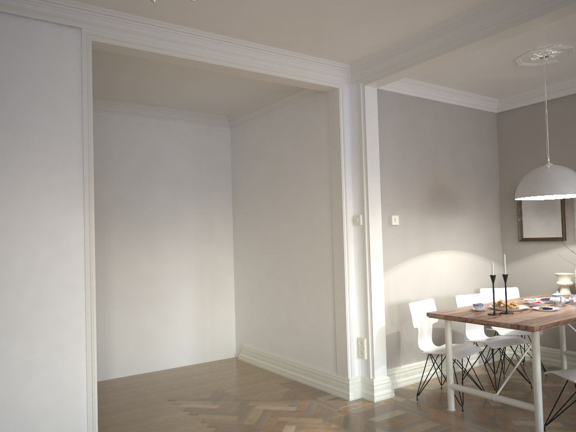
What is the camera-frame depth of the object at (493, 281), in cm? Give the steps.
Opposite edges: (493, 262), (490, 315)
Real size across the view ≈ 38.6 cm
Apparent size = √((493 - 490)² + (315 - 262)²) = 53 px
Focal length ≈ 500 px
Depth = focal length · real size / apparent size = 500 · 38.6 / 53 = 364.2 cm
